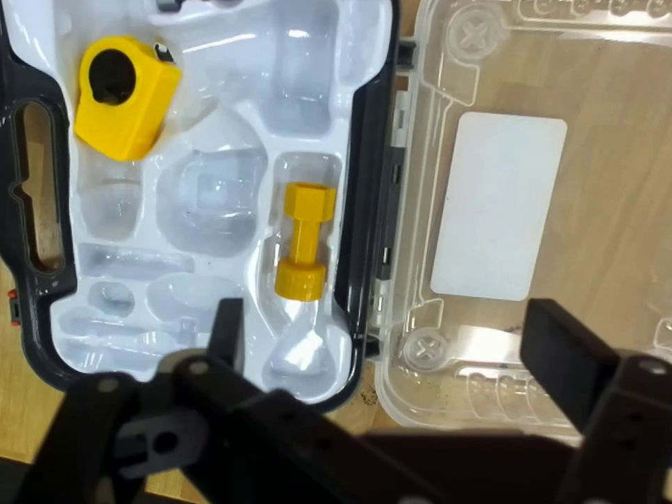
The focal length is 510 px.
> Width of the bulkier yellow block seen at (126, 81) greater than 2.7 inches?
no
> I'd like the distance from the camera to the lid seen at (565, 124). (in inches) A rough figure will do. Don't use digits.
twelve inches
